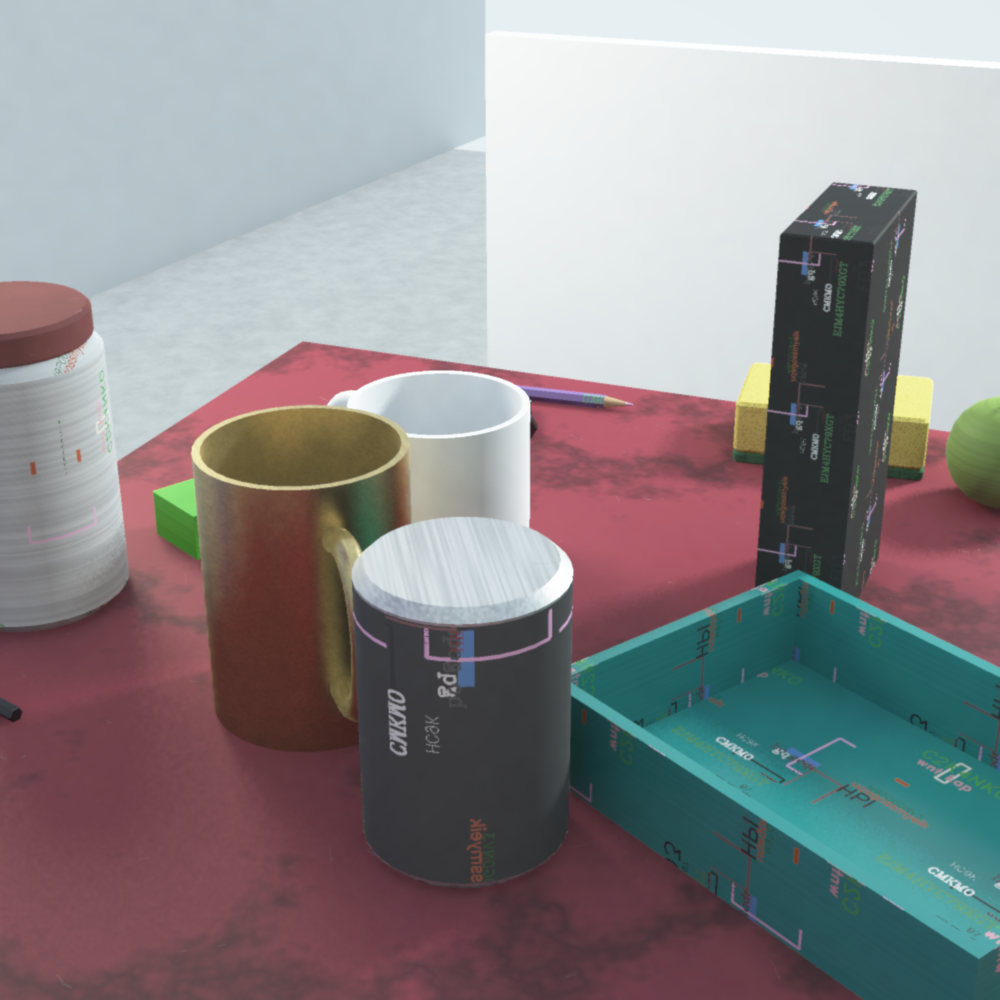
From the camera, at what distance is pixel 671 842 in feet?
1.87

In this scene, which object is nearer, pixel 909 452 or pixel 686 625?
pixel 686 625

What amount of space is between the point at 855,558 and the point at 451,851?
0.855 ft

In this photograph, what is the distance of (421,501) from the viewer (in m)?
0.73

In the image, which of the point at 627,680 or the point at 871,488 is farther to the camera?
the point at 871,488

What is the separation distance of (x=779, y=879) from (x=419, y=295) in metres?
3.76

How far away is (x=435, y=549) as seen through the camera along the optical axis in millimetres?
551

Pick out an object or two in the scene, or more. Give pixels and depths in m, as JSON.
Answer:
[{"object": "mug", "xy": [292, 563], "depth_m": 0.602}]

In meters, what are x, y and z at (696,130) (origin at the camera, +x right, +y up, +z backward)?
(0.153, 0.287, -1.268)

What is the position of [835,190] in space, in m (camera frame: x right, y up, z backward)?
(0.146, 0.134, -0.708)

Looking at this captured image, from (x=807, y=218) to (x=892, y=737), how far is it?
212mm

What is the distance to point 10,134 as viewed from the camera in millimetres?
3854

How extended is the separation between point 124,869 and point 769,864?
22.3 centimetres

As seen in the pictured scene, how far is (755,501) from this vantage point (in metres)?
0.84

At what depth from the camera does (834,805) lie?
0.60m

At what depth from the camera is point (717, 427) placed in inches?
36.85

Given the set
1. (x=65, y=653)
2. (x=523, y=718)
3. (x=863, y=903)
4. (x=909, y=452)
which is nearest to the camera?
(x=863, y=903)

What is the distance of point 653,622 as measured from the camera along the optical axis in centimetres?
73.0
